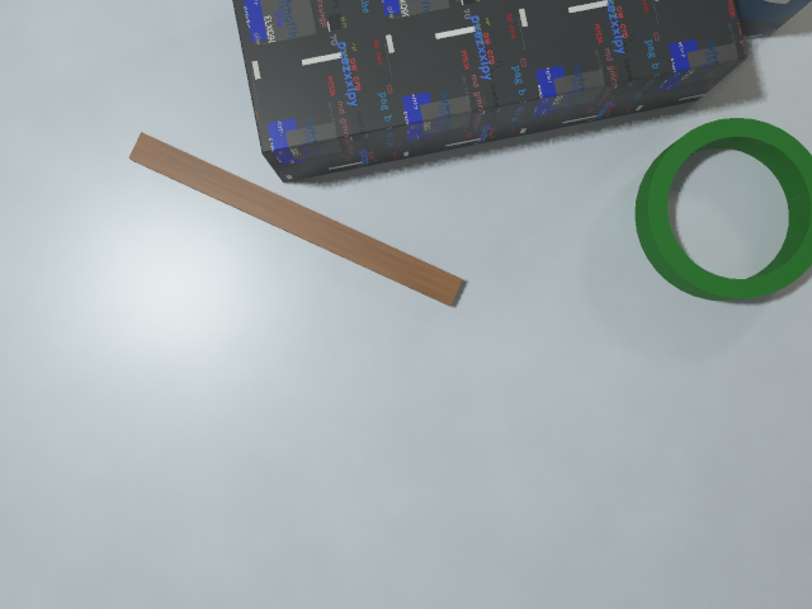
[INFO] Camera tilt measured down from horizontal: 87°
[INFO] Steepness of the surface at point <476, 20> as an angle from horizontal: 0°
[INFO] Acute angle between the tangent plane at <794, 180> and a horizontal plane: 90°
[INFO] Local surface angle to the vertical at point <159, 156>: 90°
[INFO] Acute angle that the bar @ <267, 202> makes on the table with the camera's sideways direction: 25°
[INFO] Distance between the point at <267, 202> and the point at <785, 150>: 27.9 centimetres
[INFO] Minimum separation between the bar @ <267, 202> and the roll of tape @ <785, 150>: 10.1 centimetres
